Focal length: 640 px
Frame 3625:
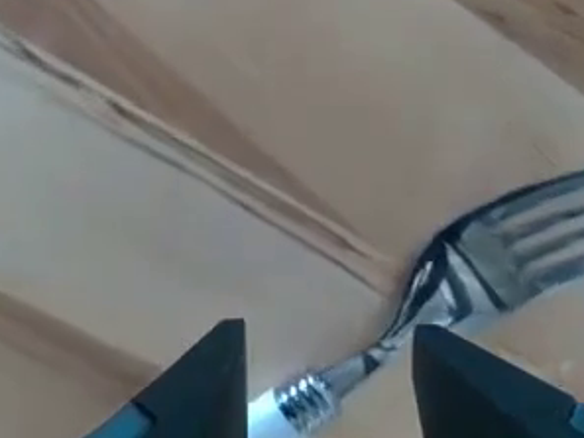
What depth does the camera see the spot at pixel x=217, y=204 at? 11.6 cm
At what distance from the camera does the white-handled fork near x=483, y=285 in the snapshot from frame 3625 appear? 12.5 cm
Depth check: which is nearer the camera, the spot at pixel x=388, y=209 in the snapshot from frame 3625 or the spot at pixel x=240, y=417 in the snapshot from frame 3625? The spot at pixel x=240, y=417 in the snapshot from frame 3625
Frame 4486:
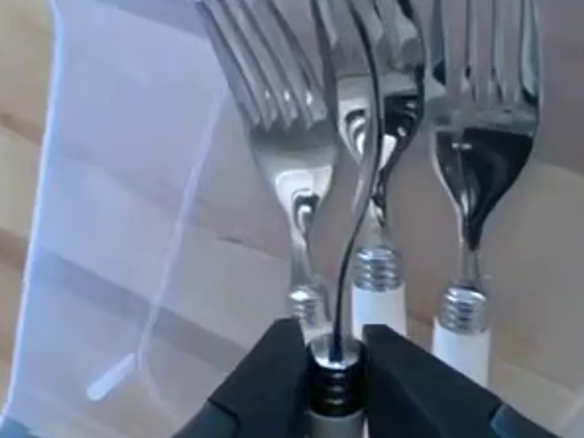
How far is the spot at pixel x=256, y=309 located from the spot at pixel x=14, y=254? 9.7 cm
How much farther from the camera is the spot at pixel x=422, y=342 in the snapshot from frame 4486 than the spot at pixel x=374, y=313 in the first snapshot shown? 4.7 cm
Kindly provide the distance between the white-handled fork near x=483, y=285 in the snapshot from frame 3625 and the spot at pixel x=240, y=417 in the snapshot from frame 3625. 5.9 cm
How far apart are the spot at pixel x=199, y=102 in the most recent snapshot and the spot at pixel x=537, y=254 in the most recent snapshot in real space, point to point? 9.4 cm
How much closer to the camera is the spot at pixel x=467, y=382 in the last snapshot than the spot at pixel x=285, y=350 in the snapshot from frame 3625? 4.8 cm
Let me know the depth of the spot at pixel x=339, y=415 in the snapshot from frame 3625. 13.3 cm
